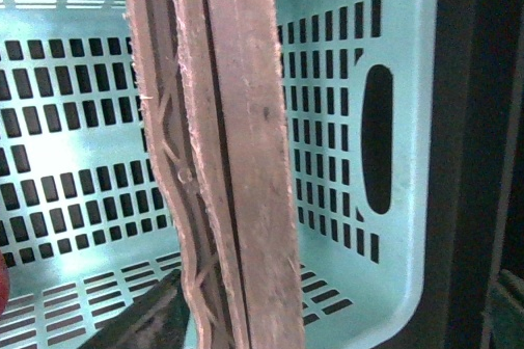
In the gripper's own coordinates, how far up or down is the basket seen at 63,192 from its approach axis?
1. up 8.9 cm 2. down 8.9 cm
2.
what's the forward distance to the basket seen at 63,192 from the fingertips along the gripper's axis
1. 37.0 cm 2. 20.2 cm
2.
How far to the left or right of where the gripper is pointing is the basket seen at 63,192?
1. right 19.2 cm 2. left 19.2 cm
2.
